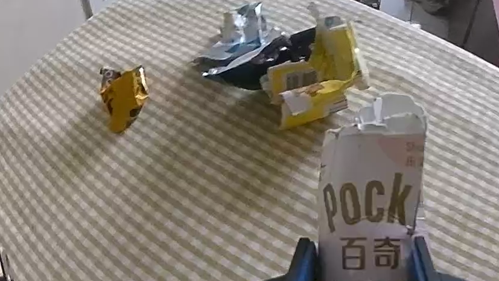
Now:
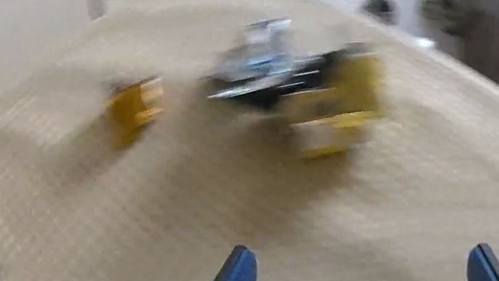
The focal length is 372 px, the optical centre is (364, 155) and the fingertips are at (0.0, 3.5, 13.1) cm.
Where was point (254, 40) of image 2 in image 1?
[238, 24]
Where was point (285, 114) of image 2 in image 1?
[267, 87]
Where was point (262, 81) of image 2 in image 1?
[244, 57]
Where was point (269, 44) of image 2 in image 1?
[252, 26]
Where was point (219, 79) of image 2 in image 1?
[206, 60]
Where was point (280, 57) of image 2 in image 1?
[263, 37]
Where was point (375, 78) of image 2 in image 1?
[351, 48]
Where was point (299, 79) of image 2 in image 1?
[279, 54]
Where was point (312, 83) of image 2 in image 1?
[291, 57]
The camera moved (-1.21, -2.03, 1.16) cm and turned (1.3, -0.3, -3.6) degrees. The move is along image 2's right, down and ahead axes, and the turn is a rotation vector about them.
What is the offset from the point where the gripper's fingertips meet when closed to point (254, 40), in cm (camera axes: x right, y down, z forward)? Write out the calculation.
Same point in image 1: (238, 24)
Lens distortion: too large to triangulate
Depth: about 29.8 cm
Right of the camera: about -9.4 cm
Down from the camera: about -9.8 cm
Offset = (right, down, depth) - fingertips = (-9.4, -9.8, 29.8) - (0.0, 3.5, 13.1) = (-9.4, -13.3, 16.7) cm
Is that point where the fingertips would close? no
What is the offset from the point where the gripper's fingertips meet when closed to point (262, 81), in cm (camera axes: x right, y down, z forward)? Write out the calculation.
Same point in image 1: (244, 57)
Lens distortion: too large to triangulate
Depth: about 25.5 cm
Right of the camera: about -7.3 cm
Down from the camera: about -5.3 cm
Offset = (right, down, depth) - fingertips = (-7.3, -5.3, 25.5) - (0.0, 3.5, 13.1) = (-7.3, -8.8, 12.4) cm
Is that point where the fingertips would close? no
